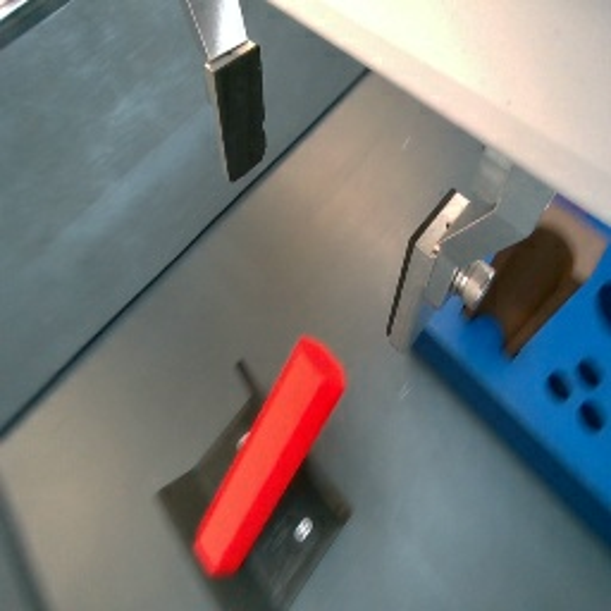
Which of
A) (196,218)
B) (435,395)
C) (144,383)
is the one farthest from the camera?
(196,218)

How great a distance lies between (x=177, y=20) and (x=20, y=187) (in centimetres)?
20.0

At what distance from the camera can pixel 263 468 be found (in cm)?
25.7

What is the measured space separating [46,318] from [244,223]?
0.214 meters

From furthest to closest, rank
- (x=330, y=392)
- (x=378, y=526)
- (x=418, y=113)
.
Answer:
1. (x=418, y=113)
2. (x=378, y=526)
3. (x=330, y=392)

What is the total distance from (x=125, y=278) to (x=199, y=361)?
0.106m

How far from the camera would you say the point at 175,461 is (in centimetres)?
34.5

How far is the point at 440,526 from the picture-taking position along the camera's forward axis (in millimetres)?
312

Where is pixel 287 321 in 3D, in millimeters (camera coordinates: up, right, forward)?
(-12, -11, 384)

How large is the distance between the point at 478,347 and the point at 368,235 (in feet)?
0.494

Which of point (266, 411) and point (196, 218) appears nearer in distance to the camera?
point (266, 411)

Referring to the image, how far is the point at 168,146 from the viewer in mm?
396

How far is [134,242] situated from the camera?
39.2 centimetres

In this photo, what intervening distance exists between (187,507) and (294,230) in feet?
0.777

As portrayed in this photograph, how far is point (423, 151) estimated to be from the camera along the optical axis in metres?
0.443

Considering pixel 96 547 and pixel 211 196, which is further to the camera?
pixel 211 196

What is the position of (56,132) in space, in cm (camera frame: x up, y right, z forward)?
(12.4, -23.3, 35.3)

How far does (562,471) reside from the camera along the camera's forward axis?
0.936 feet

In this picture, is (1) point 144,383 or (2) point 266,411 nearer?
(2) point 266,411

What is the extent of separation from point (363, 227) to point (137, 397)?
272 millimetres

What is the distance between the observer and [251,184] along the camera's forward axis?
0.444 m

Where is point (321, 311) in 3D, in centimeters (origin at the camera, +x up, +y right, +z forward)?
(-0.5, 2.3, 38.5)

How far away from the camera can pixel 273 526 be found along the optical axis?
315 millimetres
